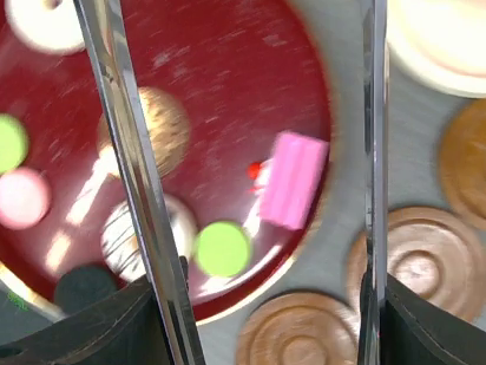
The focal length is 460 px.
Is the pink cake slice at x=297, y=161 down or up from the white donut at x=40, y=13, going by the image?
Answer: down
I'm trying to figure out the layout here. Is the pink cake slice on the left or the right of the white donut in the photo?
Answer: right
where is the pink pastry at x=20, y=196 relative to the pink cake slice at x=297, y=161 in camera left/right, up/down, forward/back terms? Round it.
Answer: left by 22 centimetres, then down by 2 centimetres, then forward by 4 centimetres
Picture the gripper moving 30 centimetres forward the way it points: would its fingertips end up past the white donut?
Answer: yes
